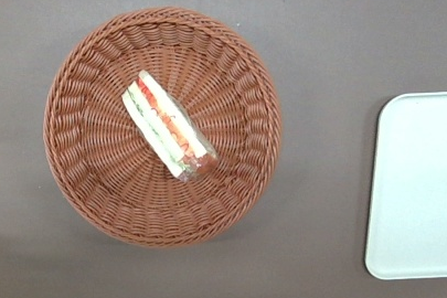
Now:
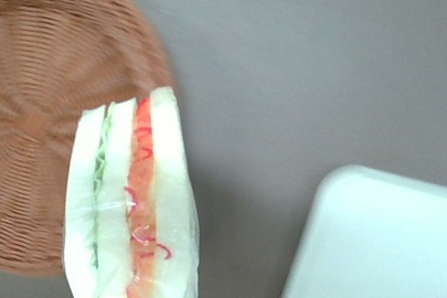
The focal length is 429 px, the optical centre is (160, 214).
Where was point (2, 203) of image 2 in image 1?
[144, 200]
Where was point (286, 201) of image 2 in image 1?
[355, 134]
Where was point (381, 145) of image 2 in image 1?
[412, 74]
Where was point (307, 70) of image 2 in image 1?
[348, 36]
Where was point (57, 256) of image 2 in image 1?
[208, 223]
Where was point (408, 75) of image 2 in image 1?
[420, 20]
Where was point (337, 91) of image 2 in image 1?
[372, 45]
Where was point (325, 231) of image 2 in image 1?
[388, 146]
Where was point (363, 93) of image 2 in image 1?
[391, 41]
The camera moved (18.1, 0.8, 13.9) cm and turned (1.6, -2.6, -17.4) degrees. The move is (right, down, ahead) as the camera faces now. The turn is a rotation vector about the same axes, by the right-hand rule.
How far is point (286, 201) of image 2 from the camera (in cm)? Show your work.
In image 1: (355, 134)
Lens distortion: small
Corrected for the turn = (355, 134) rotated by (-1.6, 2.6, 17.4) degrees = (392, 211)
Shift in x = 392 − 286 = 106 px
Pixels from centre = 392 − 160 = 232 px
Depth = (focal length × move right − pixels from centre × move ahead) / shift = (429 × 18.1 − 232 × 13.9) / 106 = (7764.9 − 3224.8) / 106 = 4540.1 / 106 = 42.8 cm
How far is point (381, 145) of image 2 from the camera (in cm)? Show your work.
In image 1: (412, 74)
Lens distortion: small
Corrected for the turn = (412, 74) rotated by (-1.6, 2.6, 17.4) degrees = (467, 169)
Shift in x = 467 − 381 = 86 px
Pixels from centre = 467 − 160 = 307 px
Depth = (focal length × move right − pixels from centre × move ahead) / shift = (429 × 18.1 − 307 × 13.9) / 86 = (7764.9 − 4267.3) / 86 = 3497.6 / 86 = 40.7 cm
